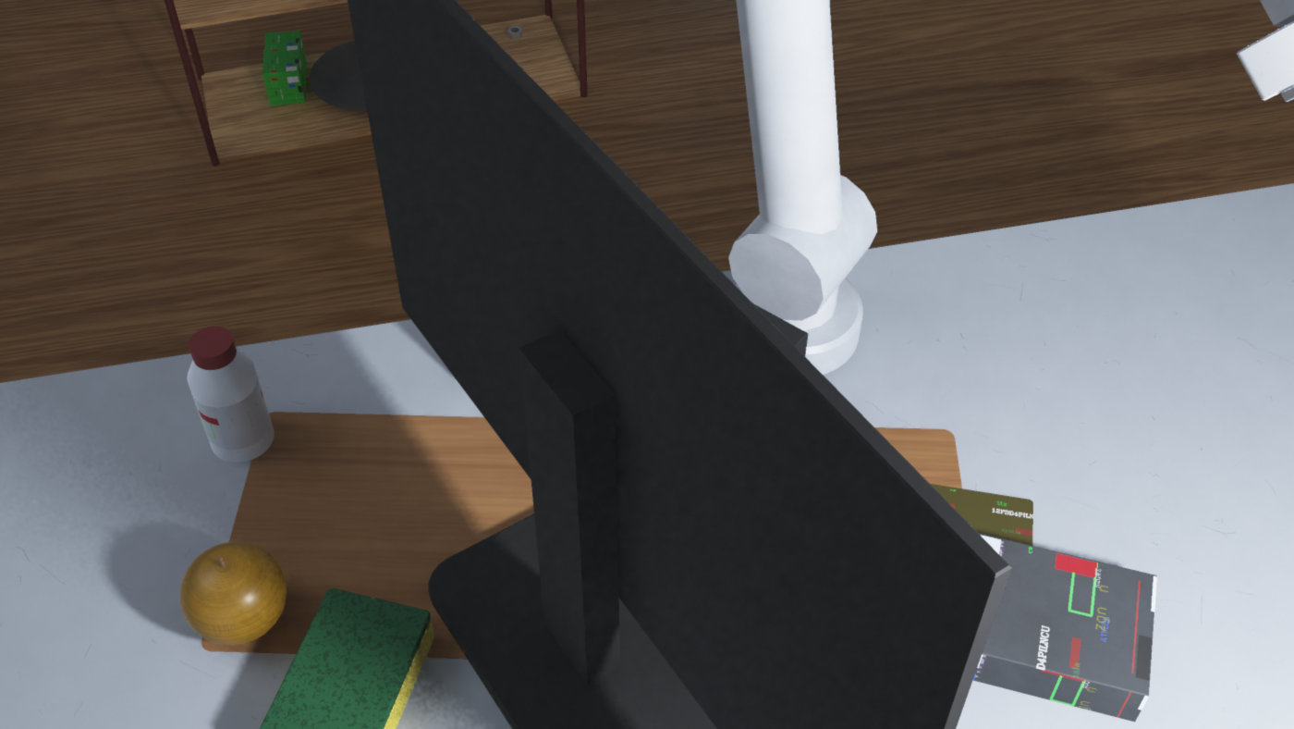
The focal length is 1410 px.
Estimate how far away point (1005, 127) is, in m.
2.569
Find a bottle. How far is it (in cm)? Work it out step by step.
Pixel: (228, 396)
Endpoints: (196, 404), (259, 383)
Size in pixels = sqrt((259 - 196)^2 + (404 - 383)^2) = 66 px
Physical size ≈ 4.6 cm
Distance from the camera = focal length * physical size / size in pixels = 1410 * 4.6 / 66 = 98.3 cm
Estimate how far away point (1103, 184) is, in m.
2.463
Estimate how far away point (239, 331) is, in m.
2.218
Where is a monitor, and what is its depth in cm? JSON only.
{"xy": [649, 438], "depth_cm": 70.4}
